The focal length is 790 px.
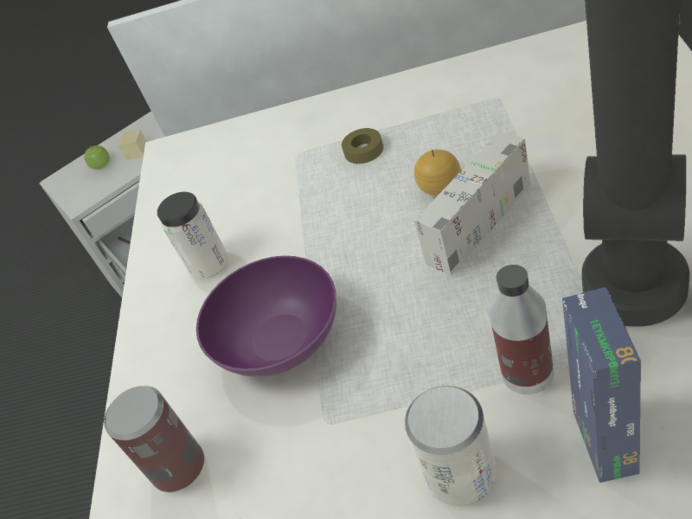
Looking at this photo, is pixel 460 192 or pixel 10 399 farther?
pixel 10 399

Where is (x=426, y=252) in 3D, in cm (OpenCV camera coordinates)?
(10.2, -0.9, 100.2)

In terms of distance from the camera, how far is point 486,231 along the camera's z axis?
103.0 centimetres

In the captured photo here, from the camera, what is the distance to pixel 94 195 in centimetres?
200.6

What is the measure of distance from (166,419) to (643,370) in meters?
0.505

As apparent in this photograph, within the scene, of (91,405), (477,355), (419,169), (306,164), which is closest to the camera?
(477,355)

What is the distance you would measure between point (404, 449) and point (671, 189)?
0.379 metres

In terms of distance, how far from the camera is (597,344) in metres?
0.656

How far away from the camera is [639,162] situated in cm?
71.1

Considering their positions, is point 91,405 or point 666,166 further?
point 91,405

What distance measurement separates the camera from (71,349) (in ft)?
7.383

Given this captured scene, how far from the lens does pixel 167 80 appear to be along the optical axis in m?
1.466

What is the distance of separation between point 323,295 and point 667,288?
1.312 ft

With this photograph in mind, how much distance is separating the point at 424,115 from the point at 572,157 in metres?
0.256

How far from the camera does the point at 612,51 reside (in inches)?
23.77

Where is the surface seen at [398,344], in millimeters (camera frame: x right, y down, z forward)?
(63, 102, 949)

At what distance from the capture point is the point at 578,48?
49.59 inches
